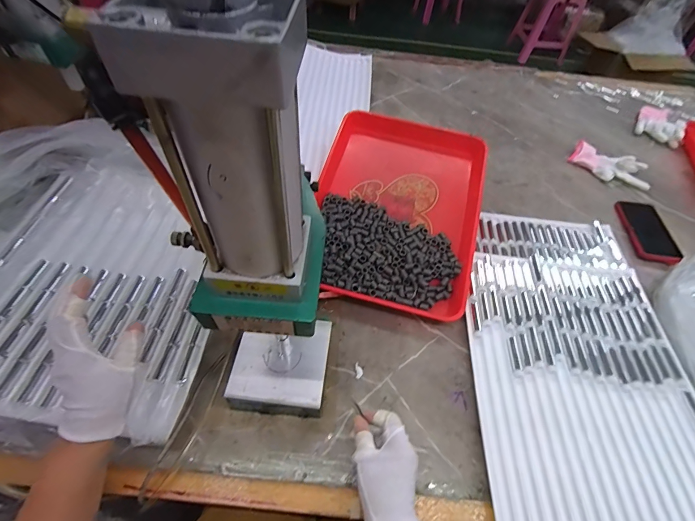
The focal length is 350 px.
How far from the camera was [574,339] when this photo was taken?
0.542 m

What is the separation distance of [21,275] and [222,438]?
0.384m

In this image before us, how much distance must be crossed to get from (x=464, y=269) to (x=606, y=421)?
0.283 meters

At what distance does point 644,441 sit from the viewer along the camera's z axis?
18.32 inches

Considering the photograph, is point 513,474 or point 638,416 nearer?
point 513,474

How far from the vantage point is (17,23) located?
1.622 ft

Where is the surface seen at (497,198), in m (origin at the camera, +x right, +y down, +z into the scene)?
(0.335, -0.138, 0.776)

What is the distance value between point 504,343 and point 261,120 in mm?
503

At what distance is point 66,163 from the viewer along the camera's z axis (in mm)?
630

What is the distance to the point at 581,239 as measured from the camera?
68.0 cm

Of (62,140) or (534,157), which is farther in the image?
(534,157)

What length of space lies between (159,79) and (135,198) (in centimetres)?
54.8

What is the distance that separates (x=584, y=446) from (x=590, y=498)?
5.9 centimetres

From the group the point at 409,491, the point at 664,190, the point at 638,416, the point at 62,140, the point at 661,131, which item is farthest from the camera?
the point at 661,131

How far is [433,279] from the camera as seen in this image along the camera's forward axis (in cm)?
59.2

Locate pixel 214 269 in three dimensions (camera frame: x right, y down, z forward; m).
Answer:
(-0.100, 0.007, 0.261)

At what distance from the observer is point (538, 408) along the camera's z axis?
48.5 centimetres

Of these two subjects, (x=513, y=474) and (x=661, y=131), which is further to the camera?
(x=661, y=131)

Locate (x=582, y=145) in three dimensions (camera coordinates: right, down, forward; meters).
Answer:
(0.583, -0.285, 0.862)

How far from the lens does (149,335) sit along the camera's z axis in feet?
1.549

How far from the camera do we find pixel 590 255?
65.0cm

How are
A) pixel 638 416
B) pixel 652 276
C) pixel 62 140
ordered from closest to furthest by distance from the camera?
pixel 638 416, pixel 62 140, pixel 652 276

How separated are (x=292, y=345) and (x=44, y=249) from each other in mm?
424
